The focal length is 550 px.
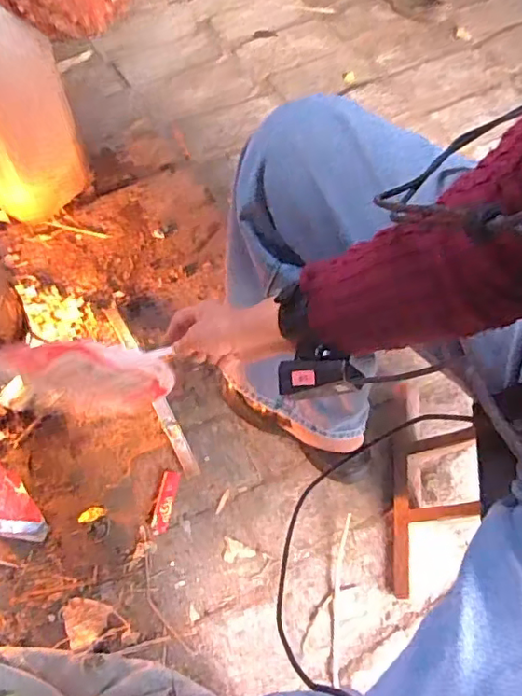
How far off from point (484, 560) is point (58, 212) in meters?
0.93

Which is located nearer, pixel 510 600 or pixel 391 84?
pixel 510 600

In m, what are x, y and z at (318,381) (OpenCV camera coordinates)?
(0.047, 0.029, 0.472)

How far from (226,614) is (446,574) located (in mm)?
308

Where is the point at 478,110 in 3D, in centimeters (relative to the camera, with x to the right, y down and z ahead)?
(46.3, -50.5, 128.4)

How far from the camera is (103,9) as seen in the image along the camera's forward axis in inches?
49.73

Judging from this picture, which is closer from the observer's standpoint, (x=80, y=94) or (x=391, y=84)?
(x=80, y=94)

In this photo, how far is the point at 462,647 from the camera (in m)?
0.33

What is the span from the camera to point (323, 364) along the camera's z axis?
0.47 metres

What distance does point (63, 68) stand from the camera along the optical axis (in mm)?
1250

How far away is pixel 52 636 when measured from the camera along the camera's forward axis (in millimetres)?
675

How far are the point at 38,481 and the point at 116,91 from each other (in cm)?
86.4

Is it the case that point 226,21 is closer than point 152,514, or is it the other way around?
point 152,514

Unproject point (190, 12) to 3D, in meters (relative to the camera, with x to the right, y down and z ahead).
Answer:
(-0.173, -0.796, 1.383)

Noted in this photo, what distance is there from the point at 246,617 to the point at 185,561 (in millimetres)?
112

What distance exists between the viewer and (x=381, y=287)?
1.343 feet

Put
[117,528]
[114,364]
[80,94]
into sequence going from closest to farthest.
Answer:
1. [114,364]
2. [117,528]
3. [80,94]

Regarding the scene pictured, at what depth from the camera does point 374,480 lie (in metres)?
0.82

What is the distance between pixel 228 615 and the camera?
2.376 ft

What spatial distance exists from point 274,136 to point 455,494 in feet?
1.88

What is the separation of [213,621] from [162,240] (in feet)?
2.14

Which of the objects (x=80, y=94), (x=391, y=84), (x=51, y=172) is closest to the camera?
(x=51, y=172)

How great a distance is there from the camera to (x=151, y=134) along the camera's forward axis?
1.15 meters
